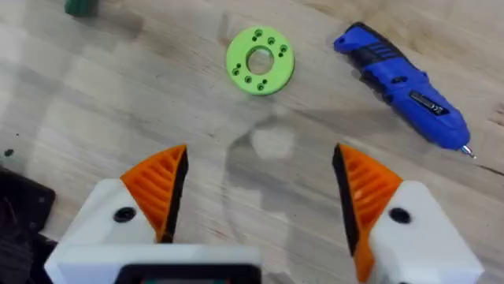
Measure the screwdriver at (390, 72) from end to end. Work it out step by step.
True span ≈ 20.4 cm
Endpoints: (346, 30), (468, 146)
Span in the image = √((468 - 346)² + (146 - 30)²) = 168 px
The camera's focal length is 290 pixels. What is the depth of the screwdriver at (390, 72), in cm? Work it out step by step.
Distance = focal length · true span / span in the image = 290 · 20.4 / 168 = 35.2 cm
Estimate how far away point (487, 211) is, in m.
0.39
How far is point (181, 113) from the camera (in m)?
0.41
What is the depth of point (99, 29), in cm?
40.5
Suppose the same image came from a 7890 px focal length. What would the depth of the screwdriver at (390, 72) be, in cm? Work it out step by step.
Distance = focal length · true span / span in the image = 7890 · 20.4 / 168 = 958.1 cm
